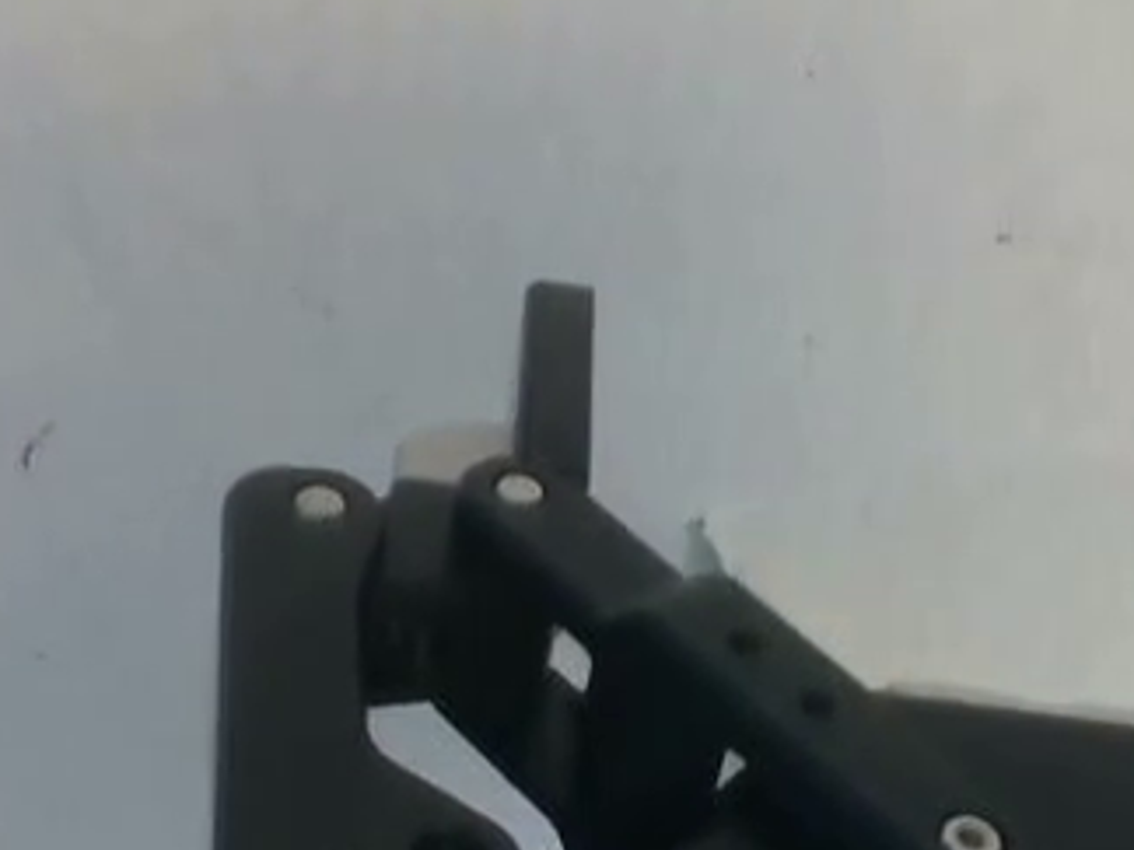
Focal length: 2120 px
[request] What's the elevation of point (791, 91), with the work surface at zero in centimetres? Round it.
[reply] 0 cm
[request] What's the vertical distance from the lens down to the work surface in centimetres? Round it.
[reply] 40 cm
